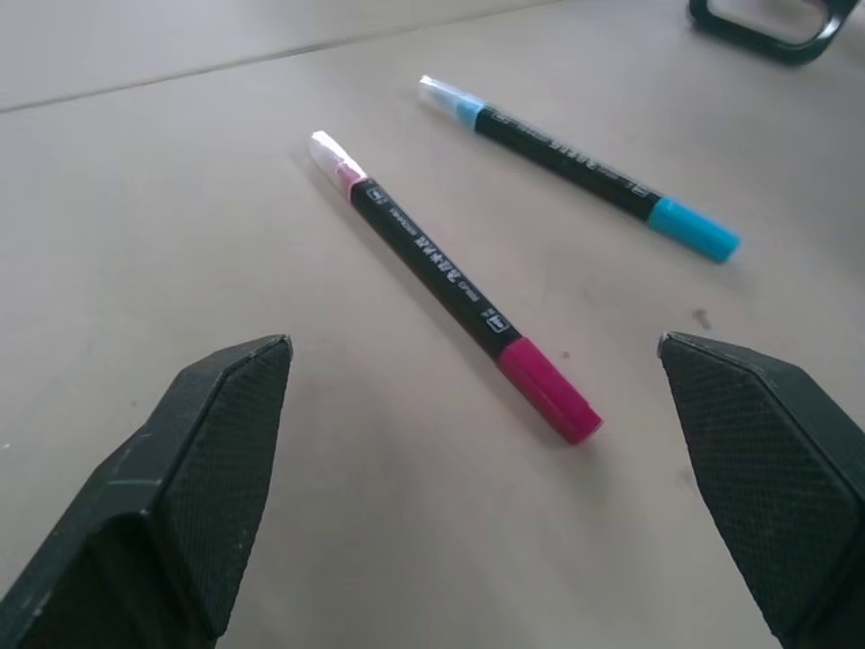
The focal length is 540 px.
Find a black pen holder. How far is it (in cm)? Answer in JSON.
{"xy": [757, 25], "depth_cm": 30.6}
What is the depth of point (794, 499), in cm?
6.4
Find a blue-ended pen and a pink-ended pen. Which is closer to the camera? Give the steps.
Blue-ended pen: at (581, 168), depth ~ 20.3 cm
Pink-ended pen: at (453, 287), depth ~ 15.5 cm
Depths: 15.5 < 20.3
Closer: pink-ended pen
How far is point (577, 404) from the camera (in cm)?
13.6
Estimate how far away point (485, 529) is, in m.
0.12
